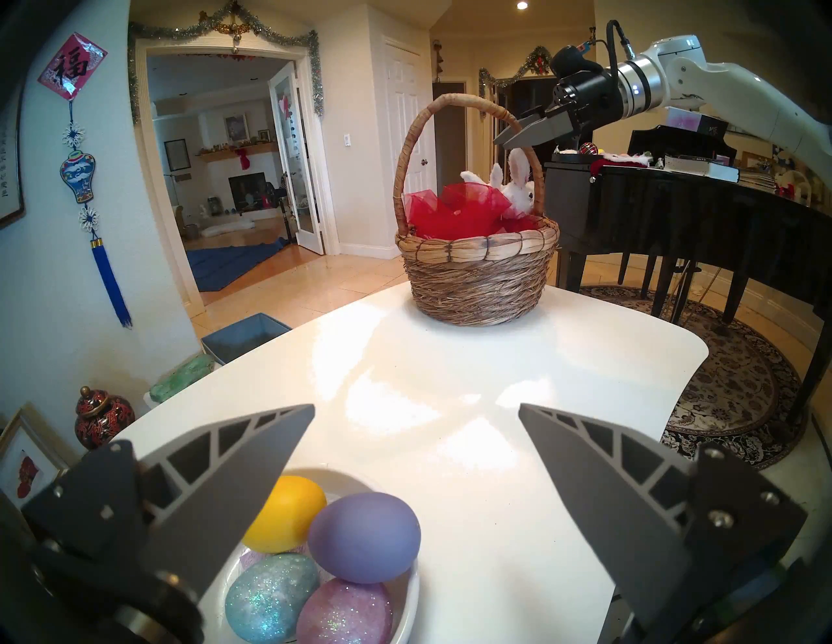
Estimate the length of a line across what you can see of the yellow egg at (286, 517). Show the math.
Actual size ≈ 4.5 cm
Edges: (265, 553), (310, 480)
Size in pixels = √((310 − 265)² + (553 − 480)²) = 86 px
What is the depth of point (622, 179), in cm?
95.2
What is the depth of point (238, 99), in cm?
387.8
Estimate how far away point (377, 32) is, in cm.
238.8
